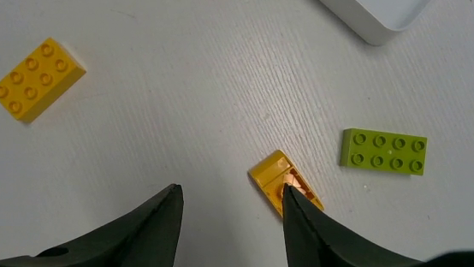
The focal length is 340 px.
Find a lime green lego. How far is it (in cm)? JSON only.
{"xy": [368, 150], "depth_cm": 26.7}
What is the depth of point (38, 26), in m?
0.279
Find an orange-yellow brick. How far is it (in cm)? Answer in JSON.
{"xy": [33, 86], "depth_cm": 26.0}
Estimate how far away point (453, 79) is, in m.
0.289
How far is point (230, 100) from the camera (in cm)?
28.4
